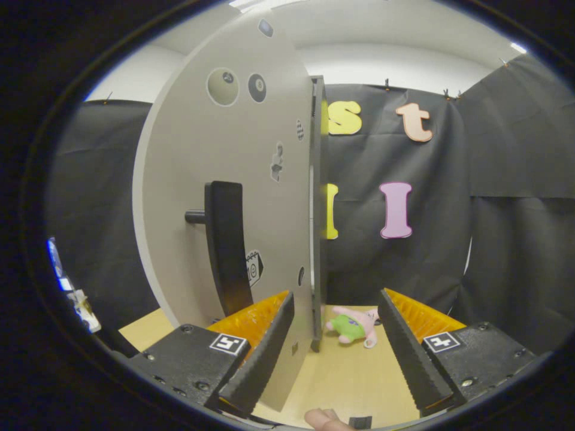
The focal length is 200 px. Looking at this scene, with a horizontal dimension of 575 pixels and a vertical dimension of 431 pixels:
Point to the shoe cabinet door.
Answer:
(229, 174)

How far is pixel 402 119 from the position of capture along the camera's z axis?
2.616 ft

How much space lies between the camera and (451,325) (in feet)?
0.203

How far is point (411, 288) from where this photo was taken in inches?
33.91

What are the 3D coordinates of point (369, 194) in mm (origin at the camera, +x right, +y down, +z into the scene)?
(398, -124, 895)

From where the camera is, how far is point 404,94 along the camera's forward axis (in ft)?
2.525

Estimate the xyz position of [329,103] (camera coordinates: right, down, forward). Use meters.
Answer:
(0.192, -0.727, 0.916)

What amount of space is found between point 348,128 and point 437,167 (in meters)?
0.526

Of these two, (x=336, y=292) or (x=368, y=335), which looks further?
(x=336, y=292)

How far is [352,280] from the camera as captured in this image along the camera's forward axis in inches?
37.75

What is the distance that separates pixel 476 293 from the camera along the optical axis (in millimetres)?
582

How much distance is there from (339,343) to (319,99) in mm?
889

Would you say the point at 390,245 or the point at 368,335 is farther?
the point at 390,245

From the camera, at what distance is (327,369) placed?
16.82 inches

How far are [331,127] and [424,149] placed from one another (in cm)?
50.7

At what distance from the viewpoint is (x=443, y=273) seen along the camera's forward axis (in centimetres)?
79.0

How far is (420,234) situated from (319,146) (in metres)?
0.790
